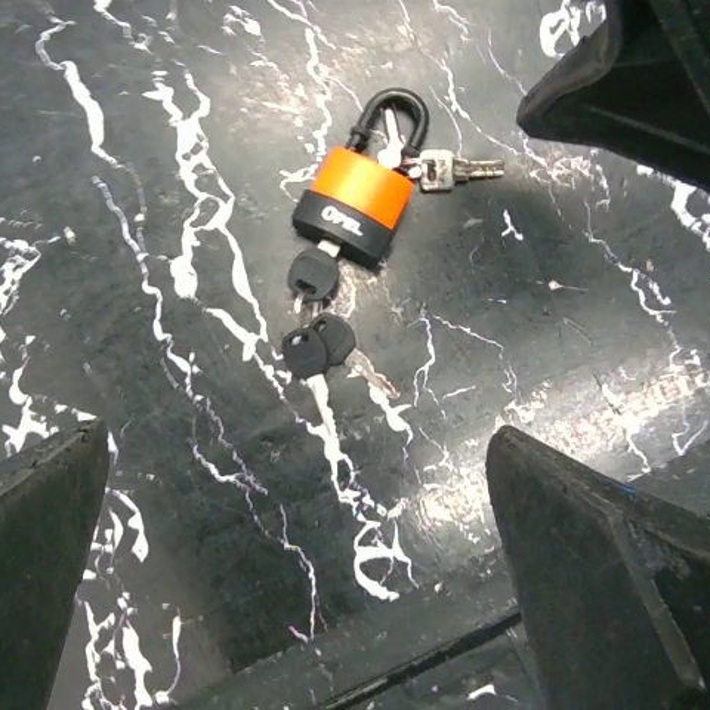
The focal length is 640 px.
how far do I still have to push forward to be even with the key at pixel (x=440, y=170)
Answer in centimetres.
18.4 cm
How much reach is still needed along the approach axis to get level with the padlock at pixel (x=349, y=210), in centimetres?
15.5 cm
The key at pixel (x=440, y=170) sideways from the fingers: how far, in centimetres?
Right: 6.7 cm
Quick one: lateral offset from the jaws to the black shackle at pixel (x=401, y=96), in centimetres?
Right: 4.9 cm
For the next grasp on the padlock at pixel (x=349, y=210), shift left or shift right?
Right
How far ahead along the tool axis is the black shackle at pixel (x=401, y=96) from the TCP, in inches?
8.3 in
